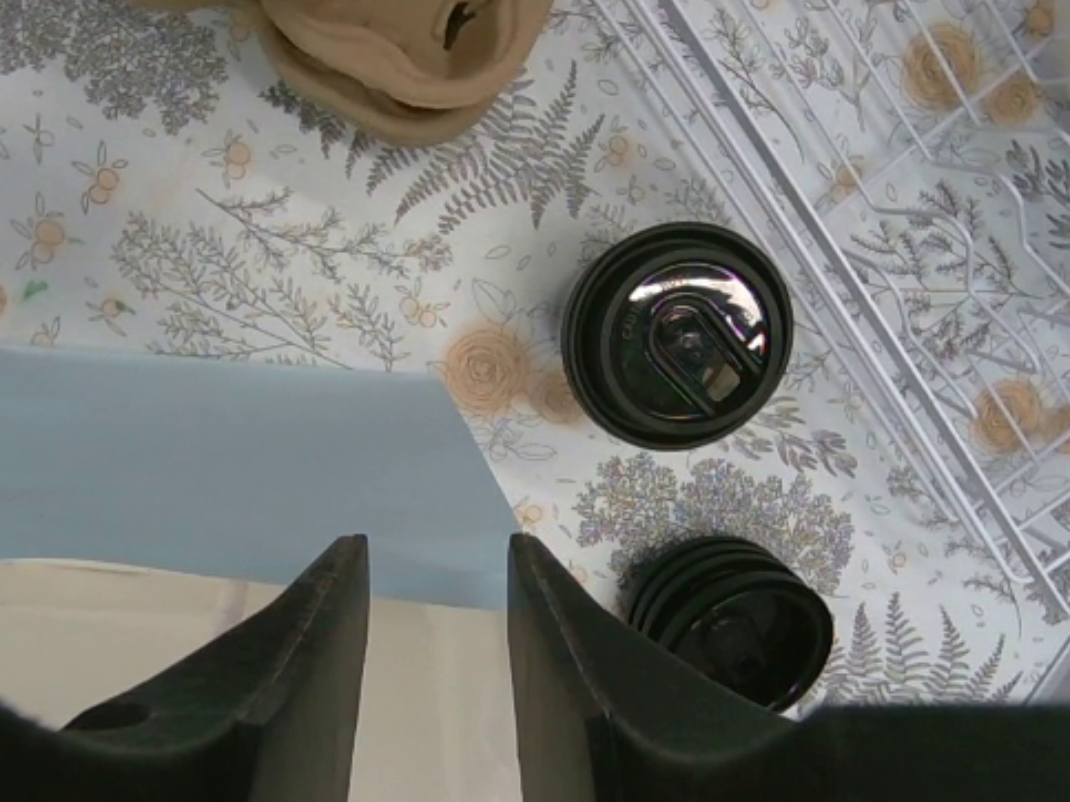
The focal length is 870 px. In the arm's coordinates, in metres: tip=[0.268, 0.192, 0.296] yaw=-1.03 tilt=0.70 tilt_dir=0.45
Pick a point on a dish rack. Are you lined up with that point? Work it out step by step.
Dish rack: pixel (942, 300)
Going straight down, the gripper lands at: (399, 380)
Offset right in the image ≈ 0.279 m
Offset up in the image ≈ 0.040 m
Image right, in the arm's axes = (cos(yaw), sin(yaw)) = (cos(-1.03), sin(-1.03)) = (0.515, -0.857)
Image up, in the arm's axes = (-sin(yaw), cos(yaw)) = (0.857, 0.515)
Move = offset right × image right + offset up × image up = 0.279 × (0.515, -0.857) + 0.040 × (0.857, 0.515) = (0.178, -0.219) m
Target = tip + move = (0.268, 0.192) + (0.178, -0.219) = (0.446, -0.027) m
Length of the move = √(0.178² + (-0.219)²) = 0.282 m
Lined up (within 0.02 m)? 0.282 ≥ 0.02, so no
